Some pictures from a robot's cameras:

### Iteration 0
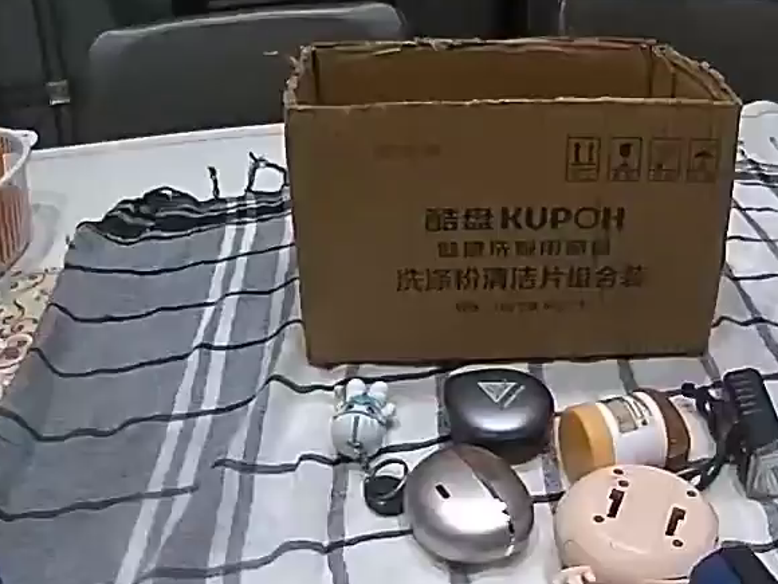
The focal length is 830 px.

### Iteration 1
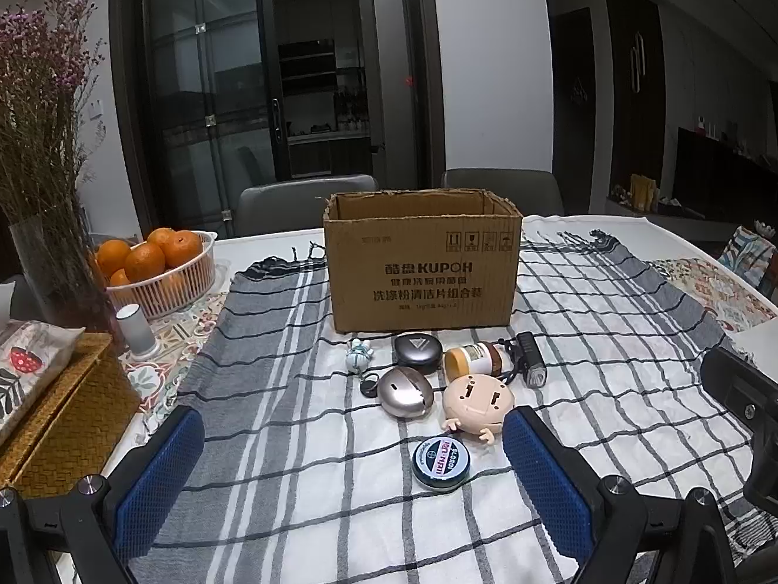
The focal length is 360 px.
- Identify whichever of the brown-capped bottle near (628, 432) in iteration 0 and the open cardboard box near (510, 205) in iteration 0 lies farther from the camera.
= open cardboard box
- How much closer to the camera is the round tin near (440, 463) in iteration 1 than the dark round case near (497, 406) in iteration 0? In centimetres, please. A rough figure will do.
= 12
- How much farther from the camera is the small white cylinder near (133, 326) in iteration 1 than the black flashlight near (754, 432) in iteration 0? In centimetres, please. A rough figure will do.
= 8
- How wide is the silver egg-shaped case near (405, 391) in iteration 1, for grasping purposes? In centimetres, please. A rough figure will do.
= 6
